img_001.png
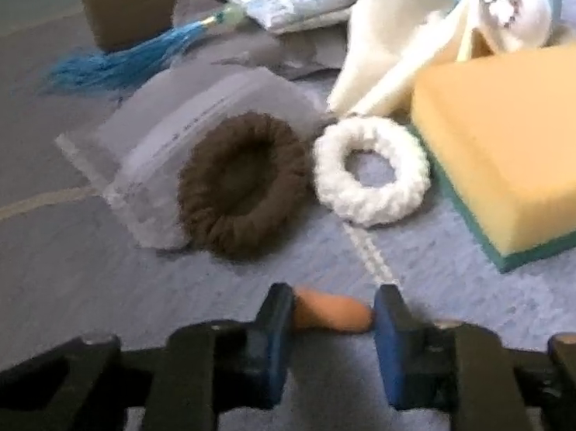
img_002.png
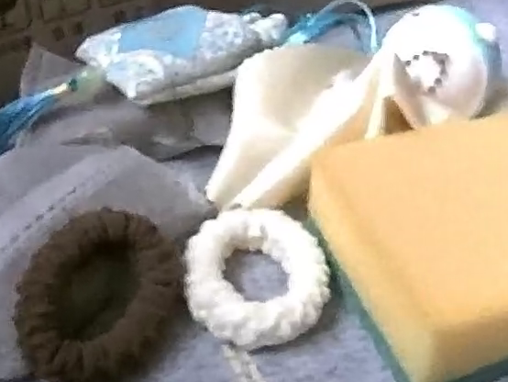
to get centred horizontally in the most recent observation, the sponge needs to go left.
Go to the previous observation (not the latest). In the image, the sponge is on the right.
